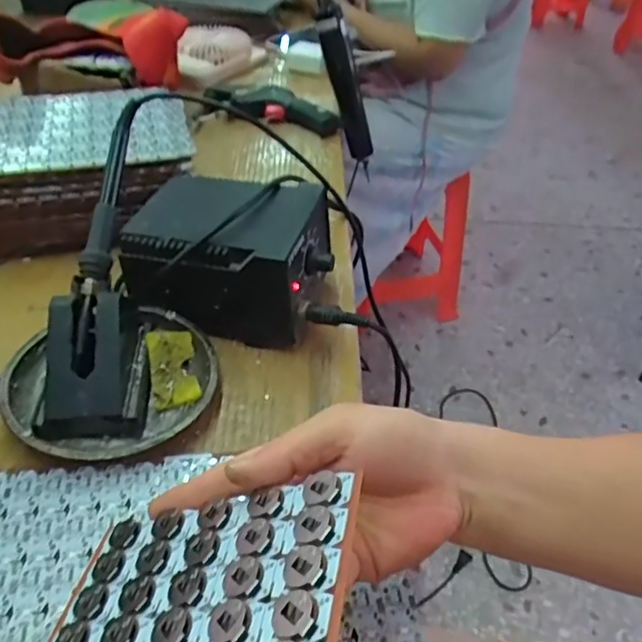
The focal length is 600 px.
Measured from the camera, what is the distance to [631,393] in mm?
1542

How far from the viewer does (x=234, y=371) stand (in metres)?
0.459

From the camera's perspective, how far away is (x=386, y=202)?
4.418 ft

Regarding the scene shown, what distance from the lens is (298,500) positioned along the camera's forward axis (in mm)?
258

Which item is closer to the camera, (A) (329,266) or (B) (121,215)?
(A) (329,266)

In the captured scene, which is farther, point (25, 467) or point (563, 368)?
point (563, 368)

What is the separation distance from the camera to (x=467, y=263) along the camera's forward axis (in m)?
1.904

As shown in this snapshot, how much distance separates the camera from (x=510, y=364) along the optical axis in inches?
63.68

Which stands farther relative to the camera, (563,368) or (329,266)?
(563,368)

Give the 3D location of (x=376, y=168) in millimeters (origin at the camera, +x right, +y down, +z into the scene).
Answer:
(118, -324, 1270)

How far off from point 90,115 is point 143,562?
0.447m

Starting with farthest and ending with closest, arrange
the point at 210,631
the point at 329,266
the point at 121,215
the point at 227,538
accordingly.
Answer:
1. the point at 121,215
2. the point at 329,266
3. the point at 227,538
4. the point at 210,631

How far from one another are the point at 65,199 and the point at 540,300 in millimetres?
1620

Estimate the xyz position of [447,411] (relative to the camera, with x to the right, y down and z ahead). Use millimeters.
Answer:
(307, 221, 1450)

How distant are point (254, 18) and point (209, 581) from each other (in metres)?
0.915

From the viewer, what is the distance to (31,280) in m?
0.529

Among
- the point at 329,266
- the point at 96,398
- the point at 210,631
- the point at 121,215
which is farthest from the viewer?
the point at 121,215

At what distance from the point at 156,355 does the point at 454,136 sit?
1.014m

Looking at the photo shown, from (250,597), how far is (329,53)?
68.7 cm

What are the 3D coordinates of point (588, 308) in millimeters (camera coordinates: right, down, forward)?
(818, -39, 1825)

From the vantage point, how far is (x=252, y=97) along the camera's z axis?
78.2 cm

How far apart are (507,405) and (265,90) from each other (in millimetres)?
1039

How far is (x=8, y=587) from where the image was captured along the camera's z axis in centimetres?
32.6
